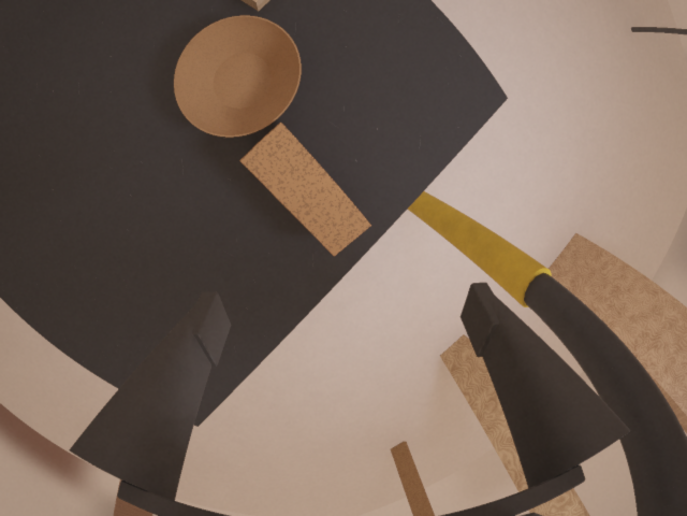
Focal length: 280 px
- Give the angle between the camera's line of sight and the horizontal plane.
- 61°
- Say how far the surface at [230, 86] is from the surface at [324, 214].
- 173 mm
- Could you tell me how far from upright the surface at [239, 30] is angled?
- 36°
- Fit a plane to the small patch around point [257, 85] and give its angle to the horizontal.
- 0°
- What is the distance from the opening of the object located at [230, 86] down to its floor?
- 39 mm
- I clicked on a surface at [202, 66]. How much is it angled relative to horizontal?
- 50°
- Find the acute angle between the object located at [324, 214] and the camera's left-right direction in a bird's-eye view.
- 51°
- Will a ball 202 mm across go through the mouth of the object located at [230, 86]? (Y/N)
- N
